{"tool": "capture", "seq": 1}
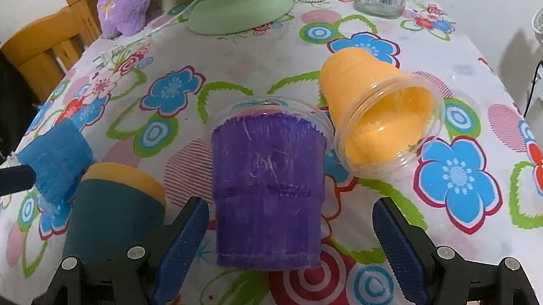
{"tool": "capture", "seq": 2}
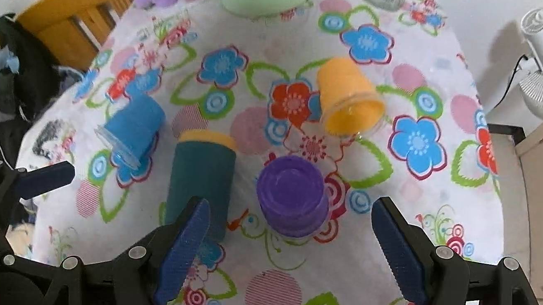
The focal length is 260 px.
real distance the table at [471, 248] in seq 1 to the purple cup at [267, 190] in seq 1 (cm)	14
